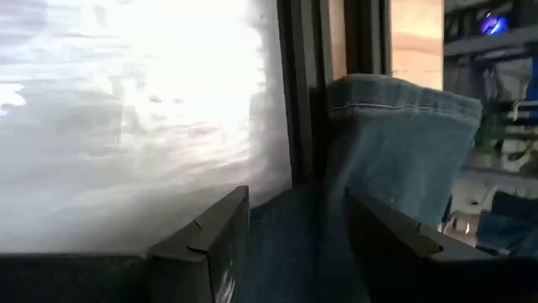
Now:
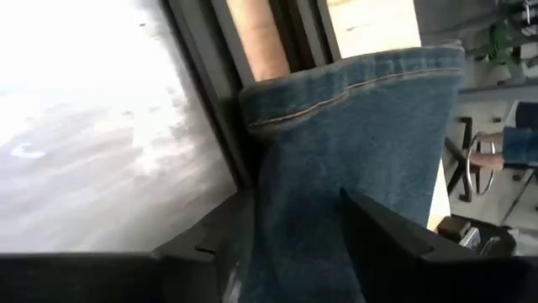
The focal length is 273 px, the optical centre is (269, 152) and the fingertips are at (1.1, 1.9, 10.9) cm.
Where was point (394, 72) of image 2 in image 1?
[433, 106]
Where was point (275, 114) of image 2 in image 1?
[361, 99]
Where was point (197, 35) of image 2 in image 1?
[306, 33]
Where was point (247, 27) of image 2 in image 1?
[335, 43]
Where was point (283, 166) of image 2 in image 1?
[351, 148]
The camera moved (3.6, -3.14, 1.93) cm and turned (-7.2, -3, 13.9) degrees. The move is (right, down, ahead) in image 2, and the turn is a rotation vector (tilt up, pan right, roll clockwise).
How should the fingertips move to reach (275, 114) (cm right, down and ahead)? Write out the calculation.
Match in image 1: (361, 99)
Lens distortion: small
Corrected for the turn = (361, 99) rotated by (7.2, 3, -13.9) degrees = (360, 37)
Shift in x = 360 - 275 = 85 px
Pixels from centre = 360 - 269 = 91 px
Depth = (focal length · move right - pixels from centre · move ahead) / shift = (273 · 3.6 - 91 · 1.93) / 85 = (982.8 - 175.63) / 85 = 807.17 / 85 = 9.5 cm
Right of the camera = (x - centre x) · depth / focal length = (275 - 269) · 9.5 / 273 = 0.2 cm
Down from the camera = (y - centre y) · depth / focal length = (114 - 152) · 9.5 / 273 = -1.3 cm
Offset = (right, down, depth) - fingertips = (0.2, -1.3, 9.5) - (1.1, 1.9, 10.9) = (-0.9, -3.2, -1.4) cm
Would the fingertips close on that exact spot? no
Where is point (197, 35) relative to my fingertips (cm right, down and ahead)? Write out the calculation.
Match in image 1: (306, 33)
Lens distortion: small
Corrected for the turn = (306, 33) rotated by (7.2, 3, -13.9) degrees = (287, -19)
Shift in x = 287 - 197 = 90 px
Pixels from centre = 287 - 269 = 18 px
Depth = (focal length · move right - pixels from centre · move ahead) / shift = (273 · 3.6 - 18 · 1.93) / 90 = (982.8 - 34.74) / 90 = 948.06 / 90 = 10.5 cm
Right of the camera = (x - centre x) · depth / focal length = (197 - 269) · 10.5 / 273 = -2.8 cm
Down from the camera = (y - centre y) · depth / focal length = (35 - 152) · 10.5 / 273 = -4.5 cm
Offset = (right, down, depth) - fingertips = (-2.8, -4.5, 10.5) - (1.1, 1.9, 10.9) = (-3.9, -6.4, -0.4) cm
Would the fingertips close on that exact spot? no
